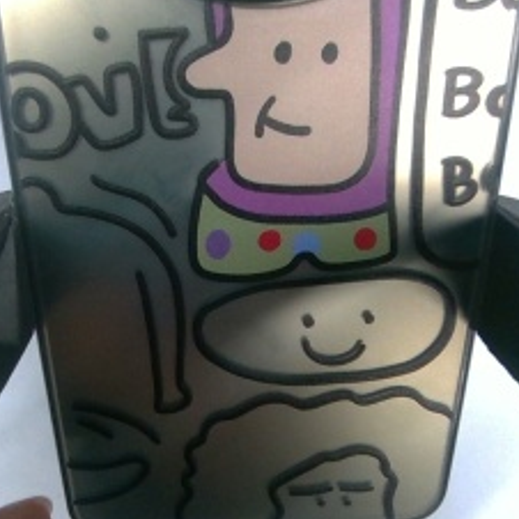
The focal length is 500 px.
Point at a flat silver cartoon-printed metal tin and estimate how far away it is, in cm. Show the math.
Position in the image: (249, 258)
Edges: (28, 246), (483, 246)
Span in pixels = 483 - 28 = 455 px
Real span ~ 6.8 cm
Depth = focal length * real span / span in pixels = 500 * 6.8 / 455 = 7.5 cm
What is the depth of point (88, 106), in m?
0.065
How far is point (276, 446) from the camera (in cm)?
8.3
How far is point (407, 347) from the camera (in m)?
0.079
